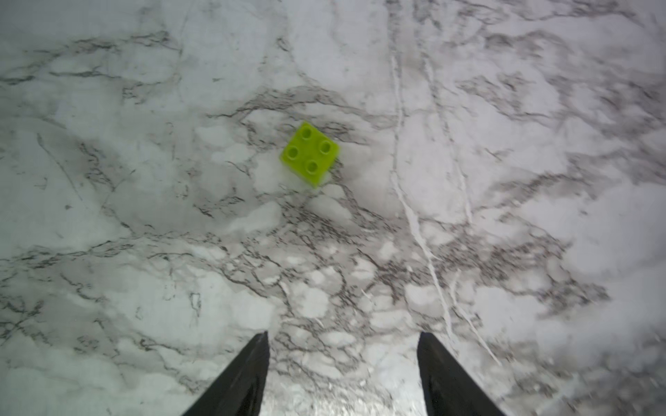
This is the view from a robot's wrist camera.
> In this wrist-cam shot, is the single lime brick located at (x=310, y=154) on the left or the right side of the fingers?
From what I can see, left.
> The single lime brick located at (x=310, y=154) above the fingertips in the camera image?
Yes.
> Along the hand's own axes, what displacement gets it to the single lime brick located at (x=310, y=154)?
Shift 0.8 inches to the left, 1.9 inches up and 3.9 inches forward.
